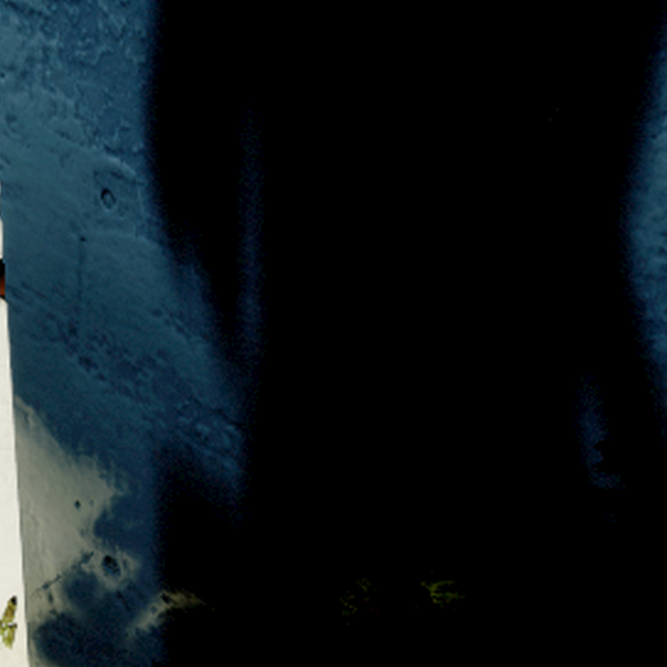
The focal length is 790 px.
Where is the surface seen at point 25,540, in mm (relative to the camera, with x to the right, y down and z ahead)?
(-921, 590, 2481)

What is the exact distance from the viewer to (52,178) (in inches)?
70.2

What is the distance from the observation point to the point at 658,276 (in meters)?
1.57

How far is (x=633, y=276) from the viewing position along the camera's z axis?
1.60 m

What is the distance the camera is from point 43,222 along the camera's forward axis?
1867 millimetres

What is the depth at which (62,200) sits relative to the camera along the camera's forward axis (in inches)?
70.5

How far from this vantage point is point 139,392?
1.87m

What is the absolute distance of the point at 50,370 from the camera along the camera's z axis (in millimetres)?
2072

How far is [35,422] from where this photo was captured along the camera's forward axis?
2208mm

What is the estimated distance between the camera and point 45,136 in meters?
1.75
